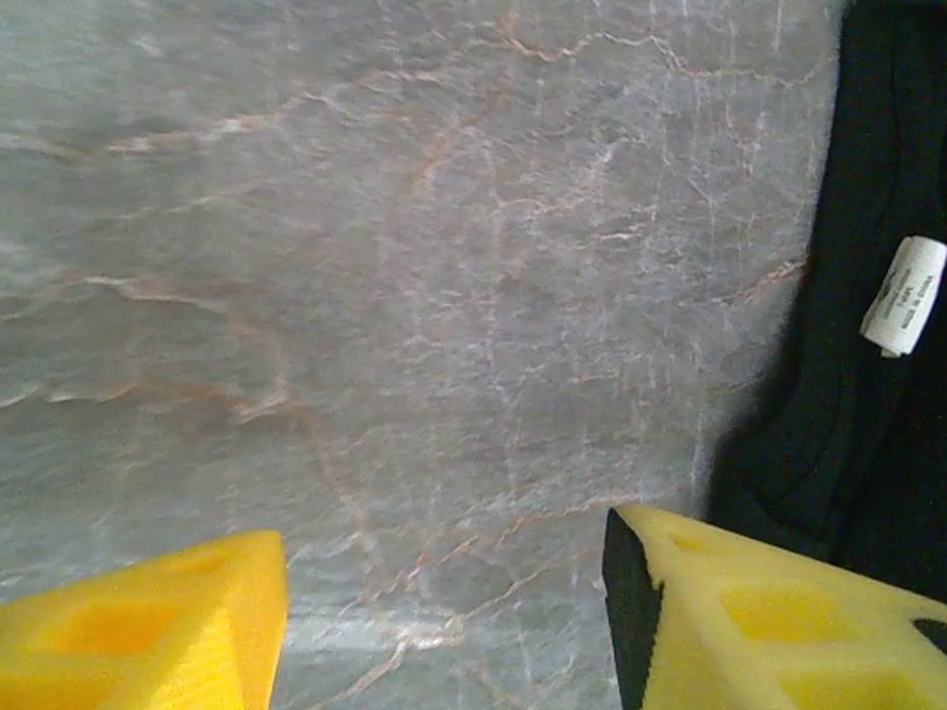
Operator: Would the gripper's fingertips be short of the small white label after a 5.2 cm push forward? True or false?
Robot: True
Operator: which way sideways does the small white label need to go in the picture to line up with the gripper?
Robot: Left
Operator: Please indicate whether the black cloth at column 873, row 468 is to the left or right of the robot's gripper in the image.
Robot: Right
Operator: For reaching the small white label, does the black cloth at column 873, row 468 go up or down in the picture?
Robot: Up
